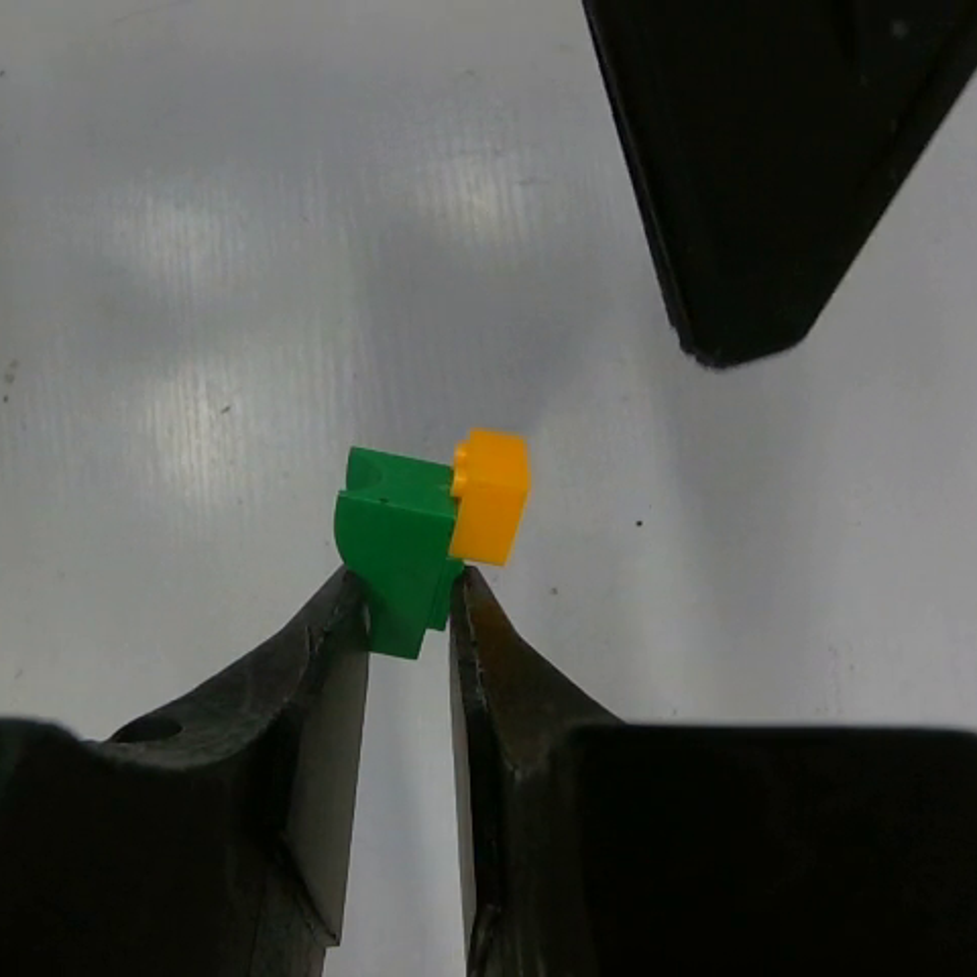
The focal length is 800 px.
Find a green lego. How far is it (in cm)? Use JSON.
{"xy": [395, 509], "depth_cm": 13.2}
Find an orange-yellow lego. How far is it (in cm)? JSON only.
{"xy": [491, 463], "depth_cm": 13.2}
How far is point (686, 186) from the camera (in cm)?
8.9
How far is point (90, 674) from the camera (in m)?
0.30
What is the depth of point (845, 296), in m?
0.31
